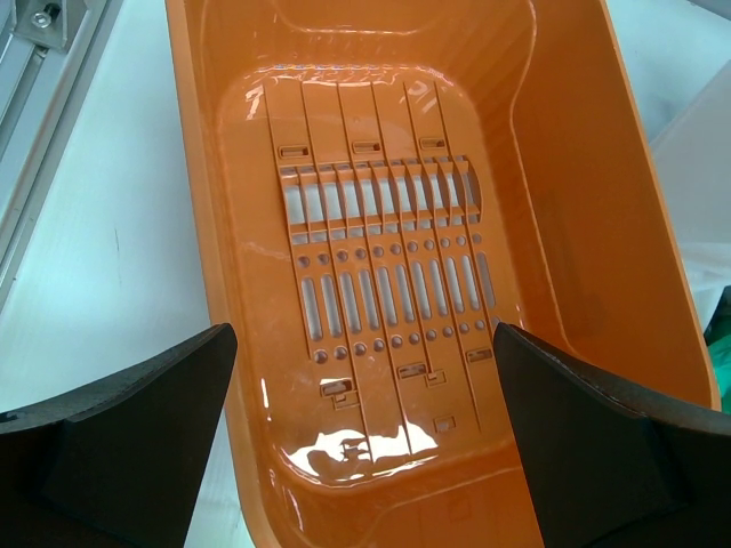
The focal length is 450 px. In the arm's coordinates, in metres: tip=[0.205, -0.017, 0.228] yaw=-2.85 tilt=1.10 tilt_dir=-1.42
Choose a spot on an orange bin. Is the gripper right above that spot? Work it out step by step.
Orange bin: at (423, 171)
Spot straight below the gripper: (297, 353)
Gap right in the picture ≈ 0.107 m
Gap up in the picture ≈ 0.160 m
Picture right, in the arm's axes = (cos(yaw), sin(yaw)) = (cos(-2.85), sin(-2.85)) = (-0.958, -0.287)
Picture up, in the arm's axes = (-sin(yaw), cos(yaw)) = (0.287, -0.958)
Move = gap right × picture right + gap up × picture up = 0.107 × (-0.958, -0.287) + 0.160 × (0.287, -0.958) = (-0.057, -0.184) m
New position = tip + move = (0.205, -0.017) + (-0.057, -0.184) = (0.148, -0.201) m
Length of the move = √((-0.057)² + (-0.184)²) = 0.193 m
Lined up (within 0.02 m)? 0.193 ≥ 0.02, so no
